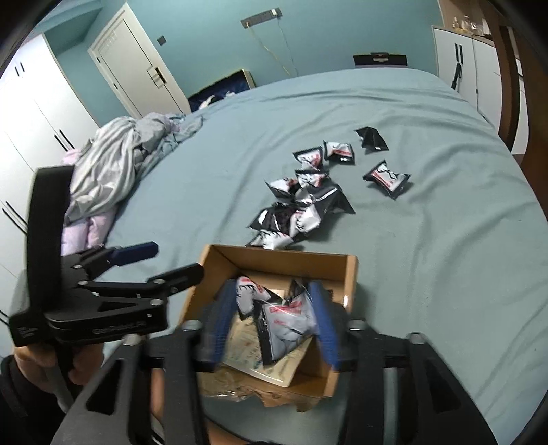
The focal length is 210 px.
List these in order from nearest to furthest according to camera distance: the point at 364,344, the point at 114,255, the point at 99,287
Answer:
the point at 364,344
the point at 99,287
the point at 114,255

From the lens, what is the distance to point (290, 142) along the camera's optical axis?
45.2 cm

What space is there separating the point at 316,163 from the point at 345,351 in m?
0.323

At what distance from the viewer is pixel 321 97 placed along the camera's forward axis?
1.822 feet

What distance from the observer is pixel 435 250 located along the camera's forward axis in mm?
211

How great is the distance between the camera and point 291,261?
0.753ft

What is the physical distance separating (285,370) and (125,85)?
302.4 centimetres

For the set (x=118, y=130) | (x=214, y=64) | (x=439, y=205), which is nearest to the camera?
(x=439, y=205)

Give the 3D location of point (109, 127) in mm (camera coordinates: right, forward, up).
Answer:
(-759, 667, 485)

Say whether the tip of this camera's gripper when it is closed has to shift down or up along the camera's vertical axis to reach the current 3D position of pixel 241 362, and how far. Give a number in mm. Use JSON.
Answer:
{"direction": "down", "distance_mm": 88}

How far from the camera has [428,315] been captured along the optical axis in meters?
0.176

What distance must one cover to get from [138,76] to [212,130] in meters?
2.093

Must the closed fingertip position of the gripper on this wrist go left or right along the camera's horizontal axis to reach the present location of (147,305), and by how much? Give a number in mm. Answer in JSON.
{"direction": "left", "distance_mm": 73}

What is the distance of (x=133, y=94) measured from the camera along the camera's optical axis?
5.793 feet

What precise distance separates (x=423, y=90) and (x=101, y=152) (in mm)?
1180

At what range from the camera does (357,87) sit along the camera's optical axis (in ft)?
1.722

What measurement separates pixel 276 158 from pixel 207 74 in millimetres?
1847

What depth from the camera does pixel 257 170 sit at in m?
0.429

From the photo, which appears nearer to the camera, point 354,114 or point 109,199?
point 354,114

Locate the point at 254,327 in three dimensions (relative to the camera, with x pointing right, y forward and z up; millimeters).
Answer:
(-22, 225, -109)

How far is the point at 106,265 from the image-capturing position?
6.11 inches

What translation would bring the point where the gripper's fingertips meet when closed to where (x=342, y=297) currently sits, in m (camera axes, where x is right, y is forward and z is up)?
(0.080, 0.102, -0.041)

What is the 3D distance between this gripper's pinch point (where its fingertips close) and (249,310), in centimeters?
11.9

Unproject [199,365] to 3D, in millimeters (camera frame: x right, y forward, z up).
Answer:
(-27, 64, -50)

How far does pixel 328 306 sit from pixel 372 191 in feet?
0.853

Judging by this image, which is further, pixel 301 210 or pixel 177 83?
pixel 177 83

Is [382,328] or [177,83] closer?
[382,328]
